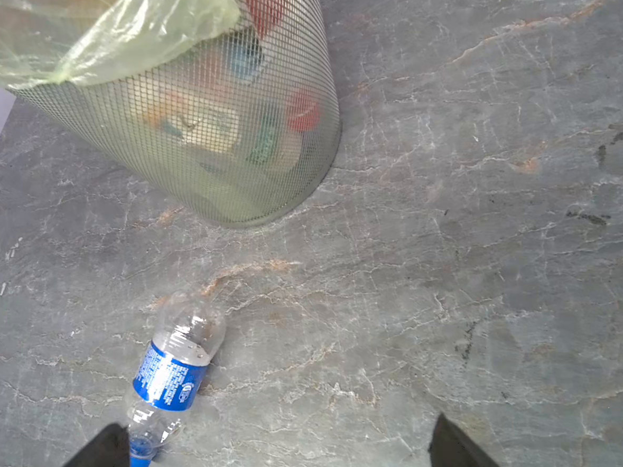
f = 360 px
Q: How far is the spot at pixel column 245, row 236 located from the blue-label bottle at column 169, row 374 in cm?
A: 15.2
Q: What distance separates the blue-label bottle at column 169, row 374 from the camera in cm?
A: 29.4
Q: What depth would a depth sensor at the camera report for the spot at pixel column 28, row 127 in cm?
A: 57.3
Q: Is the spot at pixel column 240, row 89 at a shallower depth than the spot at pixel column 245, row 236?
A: yes
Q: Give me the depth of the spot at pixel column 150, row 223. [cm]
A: 42.8
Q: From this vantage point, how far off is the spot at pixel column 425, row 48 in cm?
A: 40.5
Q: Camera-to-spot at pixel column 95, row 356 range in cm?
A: 38.5
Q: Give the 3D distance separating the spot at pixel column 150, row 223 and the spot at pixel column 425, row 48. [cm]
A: 36.9
